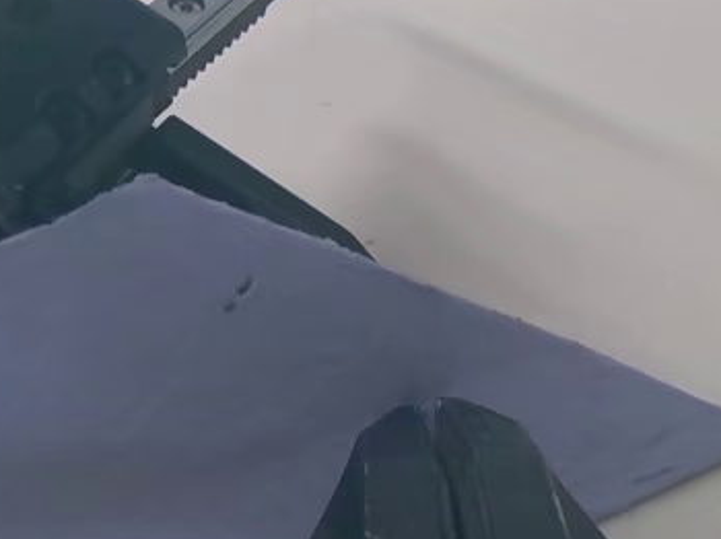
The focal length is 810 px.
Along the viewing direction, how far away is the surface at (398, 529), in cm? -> 6.6 cm
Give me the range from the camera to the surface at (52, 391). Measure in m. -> 0.085 m
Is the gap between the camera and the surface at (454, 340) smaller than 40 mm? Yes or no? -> no
